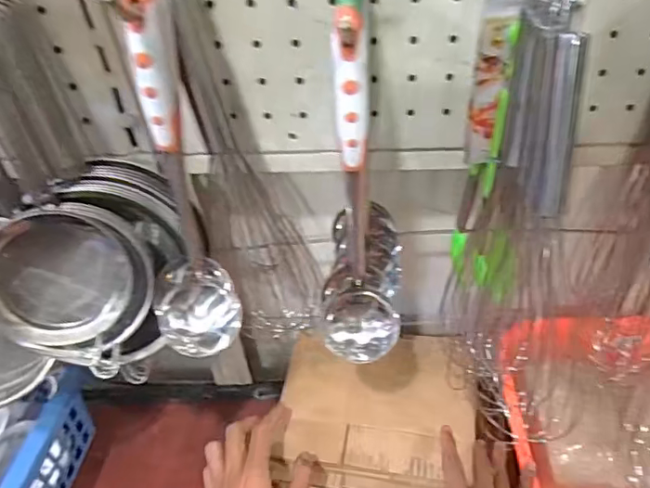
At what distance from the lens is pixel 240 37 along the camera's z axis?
1.336 ft

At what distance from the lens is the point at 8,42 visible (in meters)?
0.401

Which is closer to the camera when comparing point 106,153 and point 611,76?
point 611,76

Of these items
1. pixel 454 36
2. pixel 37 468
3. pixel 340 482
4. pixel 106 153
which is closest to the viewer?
pixel 454 36

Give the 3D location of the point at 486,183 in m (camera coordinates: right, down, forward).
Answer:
(0.138, -0.052, 0.446)

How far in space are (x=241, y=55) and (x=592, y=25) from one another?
0.875 ft

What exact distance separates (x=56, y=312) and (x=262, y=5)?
10.74 inches

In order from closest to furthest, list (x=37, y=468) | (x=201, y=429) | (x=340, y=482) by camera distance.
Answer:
1. (x=340, y=482)
2. (x=37, y=468)
3. (x=201, y=429)

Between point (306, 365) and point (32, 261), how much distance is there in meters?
0.291

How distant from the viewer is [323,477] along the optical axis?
518 mm

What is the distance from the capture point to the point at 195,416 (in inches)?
28.02

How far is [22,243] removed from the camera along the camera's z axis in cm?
40.7

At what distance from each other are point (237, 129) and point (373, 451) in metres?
0.338

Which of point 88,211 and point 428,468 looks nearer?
point 88,211

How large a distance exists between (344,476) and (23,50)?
18.12 inches

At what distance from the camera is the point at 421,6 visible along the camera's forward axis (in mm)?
383

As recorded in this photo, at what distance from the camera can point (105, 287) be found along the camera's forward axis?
0.407 metres

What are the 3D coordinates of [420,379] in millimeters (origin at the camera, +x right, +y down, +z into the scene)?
(106, 152, 582)

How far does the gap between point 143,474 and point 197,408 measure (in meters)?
0.099

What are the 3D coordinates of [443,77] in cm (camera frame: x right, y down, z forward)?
(9.5, -13.3, 41.8)

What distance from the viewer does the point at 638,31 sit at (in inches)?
15.20

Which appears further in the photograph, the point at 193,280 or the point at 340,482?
the point at 340,482

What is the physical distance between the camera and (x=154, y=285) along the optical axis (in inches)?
17.13
